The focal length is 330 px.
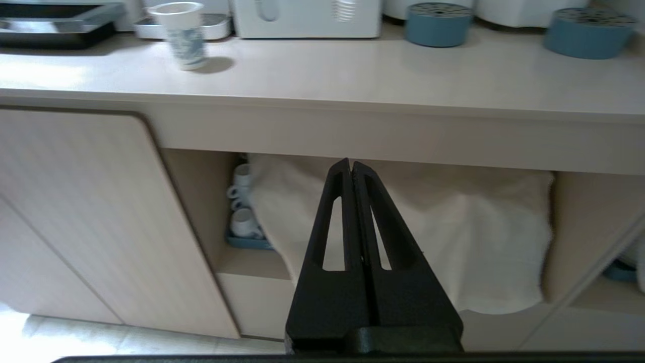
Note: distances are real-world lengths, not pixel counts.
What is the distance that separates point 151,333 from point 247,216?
638mm

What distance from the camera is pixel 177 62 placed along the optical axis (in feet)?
1.769

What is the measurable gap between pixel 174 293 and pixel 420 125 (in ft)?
2.582

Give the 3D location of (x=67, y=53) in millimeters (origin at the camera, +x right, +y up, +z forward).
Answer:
(-487, 247, 623)

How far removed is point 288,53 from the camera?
59.7cm

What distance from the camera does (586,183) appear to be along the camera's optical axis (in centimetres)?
64.9

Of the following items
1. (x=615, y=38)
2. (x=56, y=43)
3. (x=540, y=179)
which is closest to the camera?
(x=615, y=38)

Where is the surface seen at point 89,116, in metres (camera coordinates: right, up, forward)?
(-0.369, 0.105, 0.518)

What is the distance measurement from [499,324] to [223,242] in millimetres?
732

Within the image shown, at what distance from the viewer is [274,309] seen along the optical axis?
912mm

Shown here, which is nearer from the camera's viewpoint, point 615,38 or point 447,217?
point 615,38

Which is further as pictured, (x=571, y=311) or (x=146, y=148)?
(x=571, y=311)

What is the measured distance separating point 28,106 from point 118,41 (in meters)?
0.221

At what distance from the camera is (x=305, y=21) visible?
0.625 meters

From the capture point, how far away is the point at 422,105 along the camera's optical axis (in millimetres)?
445

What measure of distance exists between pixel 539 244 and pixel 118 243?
0.958 metres

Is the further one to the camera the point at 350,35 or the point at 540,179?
the point at 540,179

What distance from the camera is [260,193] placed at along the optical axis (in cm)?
79.8

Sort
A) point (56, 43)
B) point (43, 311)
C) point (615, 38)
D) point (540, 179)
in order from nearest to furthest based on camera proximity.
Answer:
point (615, 38) → point (56, 43) → point (540, 179) → point (43, 311)

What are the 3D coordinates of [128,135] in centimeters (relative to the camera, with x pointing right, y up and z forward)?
(-31.8, 7.8, 53.4)

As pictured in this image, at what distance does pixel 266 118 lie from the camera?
0.492 metres

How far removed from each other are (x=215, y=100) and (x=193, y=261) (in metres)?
0.447

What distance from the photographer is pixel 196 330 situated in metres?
1.044
